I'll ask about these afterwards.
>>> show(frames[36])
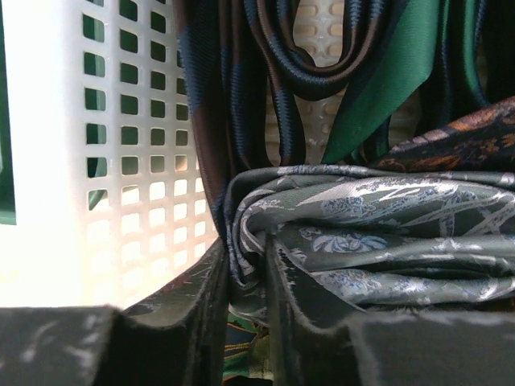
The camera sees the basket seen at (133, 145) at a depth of 12 centimetres.
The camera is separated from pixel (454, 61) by 12 centimetres.
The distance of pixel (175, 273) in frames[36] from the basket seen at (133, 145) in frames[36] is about 6 centimetres.
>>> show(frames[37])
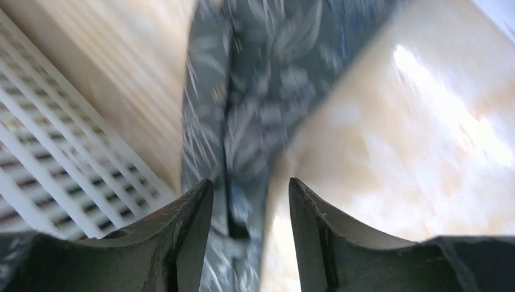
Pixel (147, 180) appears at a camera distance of 18 centimetres.
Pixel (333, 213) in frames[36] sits 12 centimetres from the camera.
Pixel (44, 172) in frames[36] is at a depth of 10 centimetres.
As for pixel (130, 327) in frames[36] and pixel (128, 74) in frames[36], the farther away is pixel (128, 74) in frames[36].
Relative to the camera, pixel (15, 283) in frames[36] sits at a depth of 24 centimetres.
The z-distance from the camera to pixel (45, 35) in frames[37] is 18 centimetres.
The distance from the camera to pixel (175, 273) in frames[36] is 15 centimetres.
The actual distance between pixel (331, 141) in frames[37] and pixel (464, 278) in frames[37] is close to 11 centimetres.
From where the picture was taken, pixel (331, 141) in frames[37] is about 14 centimetres away.
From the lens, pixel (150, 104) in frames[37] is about 17 centimetres away.
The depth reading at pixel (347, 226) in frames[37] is 8 centimetres.
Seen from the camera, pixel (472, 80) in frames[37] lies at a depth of 11 centimetres.
